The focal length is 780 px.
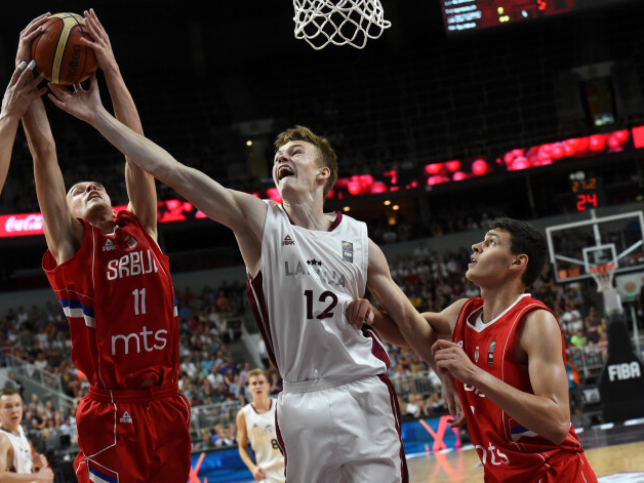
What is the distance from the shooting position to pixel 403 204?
24.8m

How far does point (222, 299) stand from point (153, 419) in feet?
58.5

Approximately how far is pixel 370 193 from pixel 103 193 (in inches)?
696

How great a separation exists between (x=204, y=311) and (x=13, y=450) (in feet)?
47.4

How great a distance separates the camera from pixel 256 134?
24.3 m

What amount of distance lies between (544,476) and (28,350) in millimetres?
17346

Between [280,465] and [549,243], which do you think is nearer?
[280,465]

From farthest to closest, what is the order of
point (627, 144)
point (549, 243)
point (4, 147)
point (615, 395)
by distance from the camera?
point (627, 144)
point (549, 243)
point (615, 395)
point (4, 147)

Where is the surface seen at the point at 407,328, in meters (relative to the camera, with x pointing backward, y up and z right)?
(-3.63, -0.41, 0.40)

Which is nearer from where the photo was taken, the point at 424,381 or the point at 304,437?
the point at 304,437

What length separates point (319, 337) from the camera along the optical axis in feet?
10.8

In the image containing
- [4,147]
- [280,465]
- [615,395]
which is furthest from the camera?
[615,395]

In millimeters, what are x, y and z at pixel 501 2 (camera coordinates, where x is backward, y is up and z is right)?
(-17245, 5316, 4004)

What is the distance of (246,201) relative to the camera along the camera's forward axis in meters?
3.39

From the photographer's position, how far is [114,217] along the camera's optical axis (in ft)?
13.2

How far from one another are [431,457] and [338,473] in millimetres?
9237

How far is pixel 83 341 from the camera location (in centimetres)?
385

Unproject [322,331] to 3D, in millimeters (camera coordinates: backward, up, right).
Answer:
(-3293, -383, 2)

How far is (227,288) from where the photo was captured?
22015mm

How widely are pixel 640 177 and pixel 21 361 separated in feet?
57.1

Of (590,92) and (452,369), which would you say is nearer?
(452,369)

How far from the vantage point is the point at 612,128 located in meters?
20.7

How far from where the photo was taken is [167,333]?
12.6 feet
